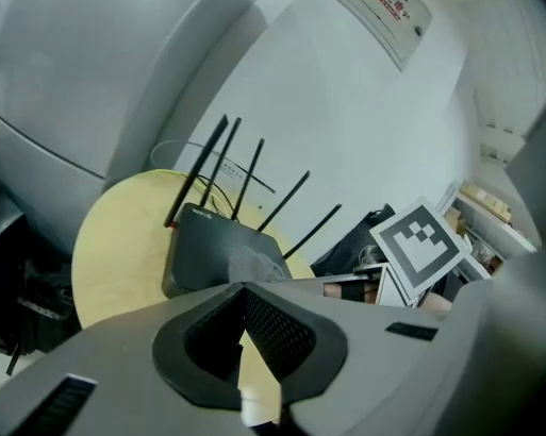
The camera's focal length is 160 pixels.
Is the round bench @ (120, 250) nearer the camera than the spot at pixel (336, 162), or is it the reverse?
the round bench @ (120, 250)
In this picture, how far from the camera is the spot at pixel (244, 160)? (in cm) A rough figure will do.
about 58 cm
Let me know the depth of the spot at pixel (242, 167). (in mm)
about 590 mm
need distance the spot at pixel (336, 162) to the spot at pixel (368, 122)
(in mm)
about 223 mm
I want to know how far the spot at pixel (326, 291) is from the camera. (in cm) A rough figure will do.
about 14 cm
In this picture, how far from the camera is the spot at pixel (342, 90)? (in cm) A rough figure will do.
about 49 cm
